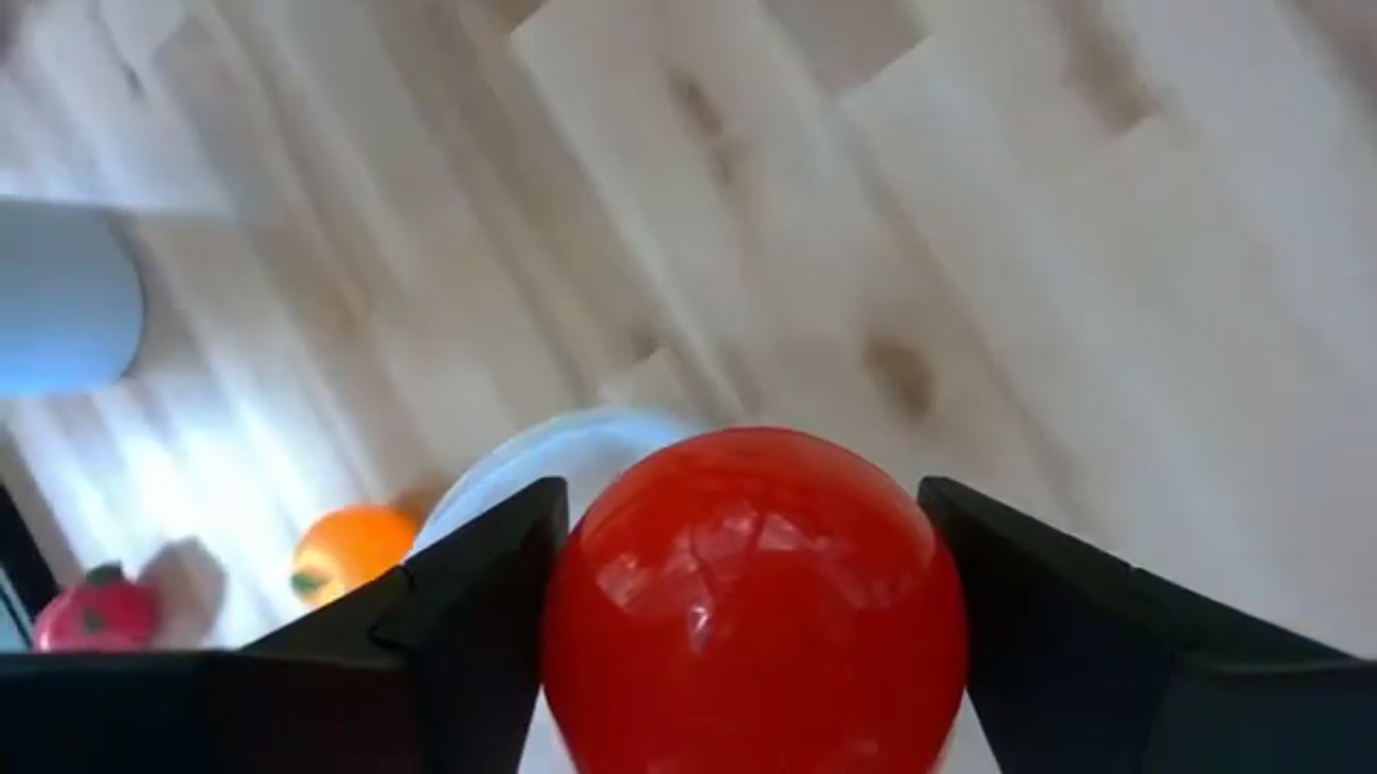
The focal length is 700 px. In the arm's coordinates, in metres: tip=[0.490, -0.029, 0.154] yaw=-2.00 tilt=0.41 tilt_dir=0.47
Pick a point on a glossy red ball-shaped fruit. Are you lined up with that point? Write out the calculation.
Glossy red ball-shaped fruit: at (751, 592)
Where the gripper would land: (758, 516)
Error right in the picture: about 0.008 m
Error up in the picture: about 0.002 m
Picture right, in the arm's axes = (cos(yaw), sin(yaw)) = (cos(-2.00), sin(-2.00)) = (-0.416, -0.909)
Picture up, in the arm's axes = (-sin(yaw), cos(yaw)) = (0.909, -0.416)
Move = error right * picture right + error up * picture up = 0.008 * (-0.416, -0.909) + 0.002 * (0.909, -0.416) = (-0.002, -0.008) m
New position = tip + move = (0.490, -0.029) + (-0.002, -0.008) = (0.488, -0.037) m
Length of the move = sqrt((-0.002)^2 + (-0.008)^2) = 0.008 m
Lined up (within 0.02 m)? 0.008 < 0.02, so yes
